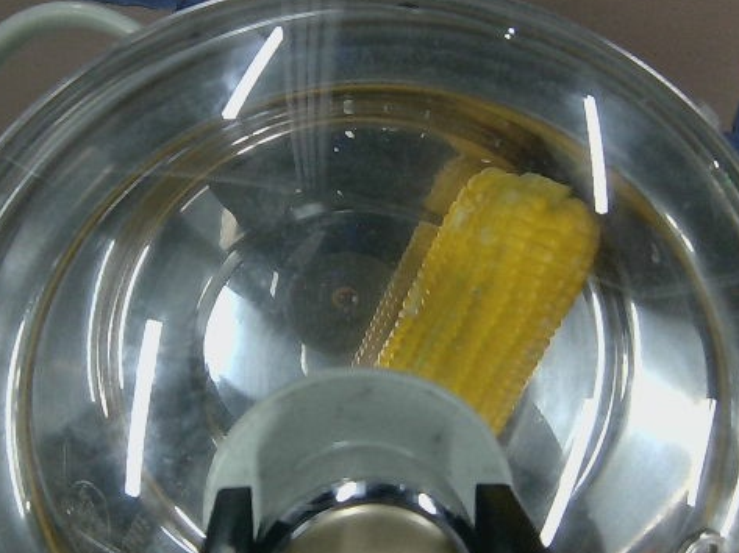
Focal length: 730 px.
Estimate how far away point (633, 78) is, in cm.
19.9
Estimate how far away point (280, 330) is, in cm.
29.9
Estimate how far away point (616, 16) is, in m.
0.303
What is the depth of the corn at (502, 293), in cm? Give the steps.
Real size ≈ 5.0 cm
Opposite edges: (427, 251), (559, 326)
Size in pixels = √((559 − 427)² + (326 − 251)²) = 152 px
Depth = focal length × real size ÷ size in pixels = 730 × 5.0 ÷ 152 = 24.0 cm
